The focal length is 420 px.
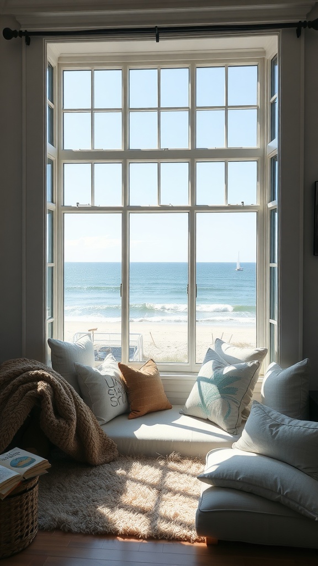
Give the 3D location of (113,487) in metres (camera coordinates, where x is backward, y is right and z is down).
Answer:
(-2.51, -0.27, 1.23)

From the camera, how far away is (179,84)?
3650mm

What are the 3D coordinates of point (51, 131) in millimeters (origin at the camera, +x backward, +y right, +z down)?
(-3568, -923, -1295)

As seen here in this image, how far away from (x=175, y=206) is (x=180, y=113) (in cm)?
82

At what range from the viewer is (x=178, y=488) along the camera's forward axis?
2.52 meters

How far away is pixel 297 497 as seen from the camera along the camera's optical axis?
2.05m

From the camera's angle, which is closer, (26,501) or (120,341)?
(26,501)

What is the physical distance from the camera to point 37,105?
3.34m

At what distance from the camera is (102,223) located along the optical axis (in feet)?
12.2

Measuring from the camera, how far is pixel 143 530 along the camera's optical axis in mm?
2146

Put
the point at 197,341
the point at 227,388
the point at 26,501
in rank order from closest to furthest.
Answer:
the point at 26,501, the point at 227,388, the point at 197,341

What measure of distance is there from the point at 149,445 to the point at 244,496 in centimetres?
94

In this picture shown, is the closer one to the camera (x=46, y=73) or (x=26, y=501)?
(x=26, y=501)

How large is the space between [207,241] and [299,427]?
5.91ft

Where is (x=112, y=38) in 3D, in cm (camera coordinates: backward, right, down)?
(-330, -37, -192)

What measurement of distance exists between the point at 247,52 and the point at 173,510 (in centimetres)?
350

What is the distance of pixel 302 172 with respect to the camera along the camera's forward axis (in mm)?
3184

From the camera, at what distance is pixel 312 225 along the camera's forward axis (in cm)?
320

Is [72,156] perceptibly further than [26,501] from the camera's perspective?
Yes

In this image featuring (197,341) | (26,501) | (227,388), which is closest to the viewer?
(26,501)

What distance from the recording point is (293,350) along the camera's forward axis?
10.5 feet

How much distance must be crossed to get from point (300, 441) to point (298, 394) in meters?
0.67

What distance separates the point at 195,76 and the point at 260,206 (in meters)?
1.26
